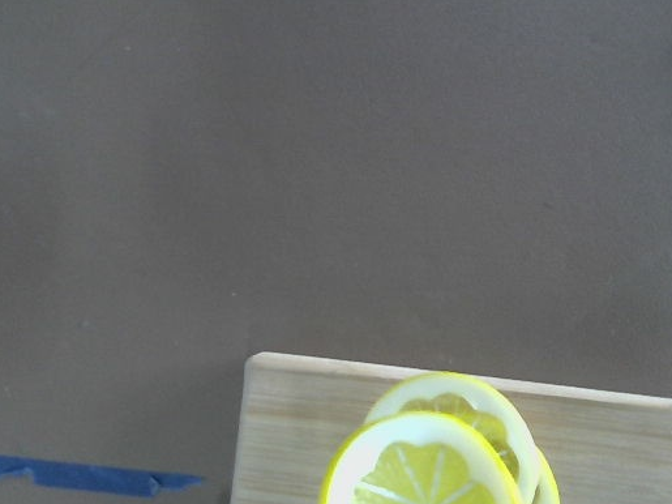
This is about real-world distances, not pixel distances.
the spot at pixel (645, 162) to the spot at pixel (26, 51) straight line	0.245 m.
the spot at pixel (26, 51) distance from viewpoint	0.254 m.
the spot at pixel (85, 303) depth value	0.244 m.
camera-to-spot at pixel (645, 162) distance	0.212 m.
